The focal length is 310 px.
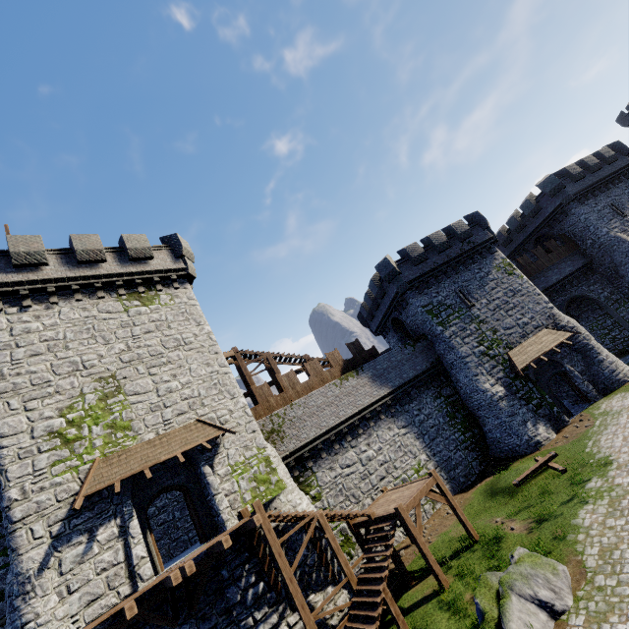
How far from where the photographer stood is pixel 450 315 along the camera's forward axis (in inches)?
982

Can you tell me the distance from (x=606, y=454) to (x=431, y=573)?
10405 mm

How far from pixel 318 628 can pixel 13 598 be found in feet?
34.8

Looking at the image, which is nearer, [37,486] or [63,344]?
[37,486]

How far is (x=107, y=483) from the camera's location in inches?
472

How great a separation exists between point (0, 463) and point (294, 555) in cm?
1208

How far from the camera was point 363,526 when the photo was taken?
1529 centimetres

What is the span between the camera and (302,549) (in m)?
12.7

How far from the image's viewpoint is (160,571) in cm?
1227

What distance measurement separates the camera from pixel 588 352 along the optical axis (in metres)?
23.7

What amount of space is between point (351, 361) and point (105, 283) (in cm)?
1659

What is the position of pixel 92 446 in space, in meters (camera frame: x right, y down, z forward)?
(-9.20, 5.49, 13.06)

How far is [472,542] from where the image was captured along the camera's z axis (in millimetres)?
14492

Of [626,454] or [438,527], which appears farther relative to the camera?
[438,527]

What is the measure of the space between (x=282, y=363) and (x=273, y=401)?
444cm

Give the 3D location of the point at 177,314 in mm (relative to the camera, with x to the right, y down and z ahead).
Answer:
(-8106, 29, 18594)

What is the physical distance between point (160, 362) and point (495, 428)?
22.0m

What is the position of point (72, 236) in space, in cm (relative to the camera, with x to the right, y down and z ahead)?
(-1335, -430, 1733)

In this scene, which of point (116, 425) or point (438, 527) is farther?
point (438, 527)

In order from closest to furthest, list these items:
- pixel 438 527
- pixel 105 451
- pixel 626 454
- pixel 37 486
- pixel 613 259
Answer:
pixel 37 486, pixel 105 451, pixel 626 454, pixel 438 527, pixel 613 259

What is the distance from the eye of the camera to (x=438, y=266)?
2633 centimetres

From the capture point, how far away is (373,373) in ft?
75.5

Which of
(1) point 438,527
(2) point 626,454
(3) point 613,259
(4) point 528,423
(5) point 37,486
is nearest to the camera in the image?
(5) point 37,486
